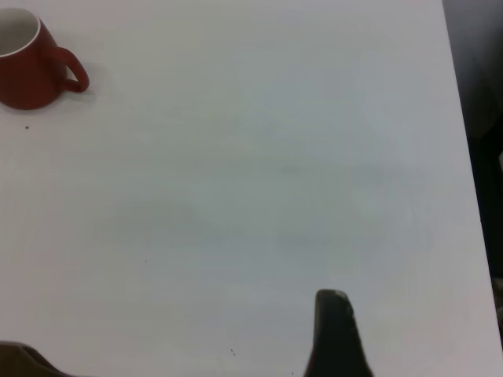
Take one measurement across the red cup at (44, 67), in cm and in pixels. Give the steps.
Real size: about 9.7 cm
Endpoints: (44, 25), (44, 105)
Size in pixels = 105 - 25 = 80 px
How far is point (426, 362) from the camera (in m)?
0.45
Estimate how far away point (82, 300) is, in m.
0.47
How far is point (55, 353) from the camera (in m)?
0.45
